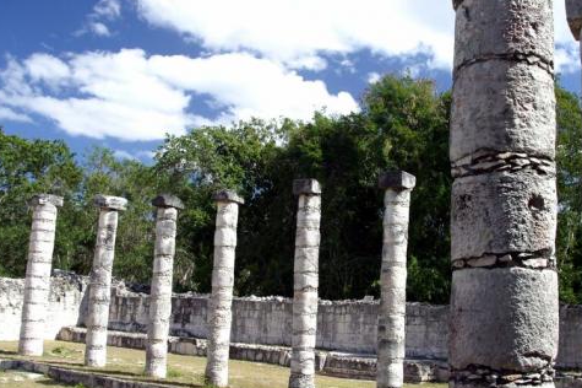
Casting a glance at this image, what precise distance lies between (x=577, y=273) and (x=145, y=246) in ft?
78.2

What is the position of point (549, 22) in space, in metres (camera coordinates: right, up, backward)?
(1.98, 1.31, -5.29)

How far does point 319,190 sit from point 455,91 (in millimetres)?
9811

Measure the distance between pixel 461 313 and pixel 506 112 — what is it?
1452 mm

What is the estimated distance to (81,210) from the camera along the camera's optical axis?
40.9 meters

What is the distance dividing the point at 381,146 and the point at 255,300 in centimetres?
858

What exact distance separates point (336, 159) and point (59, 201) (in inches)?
533

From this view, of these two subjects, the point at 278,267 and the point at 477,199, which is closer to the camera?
the point at 477,199

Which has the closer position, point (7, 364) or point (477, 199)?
point (477, 199)

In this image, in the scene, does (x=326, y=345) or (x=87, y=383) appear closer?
(x=87, y=383)

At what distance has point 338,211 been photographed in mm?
30208

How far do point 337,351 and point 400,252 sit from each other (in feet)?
32.0

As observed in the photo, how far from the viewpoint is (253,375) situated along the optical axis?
682 inches

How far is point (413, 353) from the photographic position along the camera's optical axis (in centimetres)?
2143

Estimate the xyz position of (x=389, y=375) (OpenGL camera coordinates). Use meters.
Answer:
(1.76, -3.24, -12.56)

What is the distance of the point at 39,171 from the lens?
3962 centimetres

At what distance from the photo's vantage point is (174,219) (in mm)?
18177

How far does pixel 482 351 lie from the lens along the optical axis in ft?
15.0

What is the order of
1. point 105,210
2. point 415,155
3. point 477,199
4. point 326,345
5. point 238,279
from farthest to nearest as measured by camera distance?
point 238,279, point 415,155, point 326,345, point 105,210, point 477,199

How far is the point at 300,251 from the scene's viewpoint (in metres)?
15.0

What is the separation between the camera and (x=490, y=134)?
16.2 feet

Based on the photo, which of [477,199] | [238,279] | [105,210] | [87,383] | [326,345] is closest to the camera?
[477,199]

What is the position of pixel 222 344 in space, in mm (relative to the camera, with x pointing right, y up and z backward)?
(-1485, -3260, -15371)
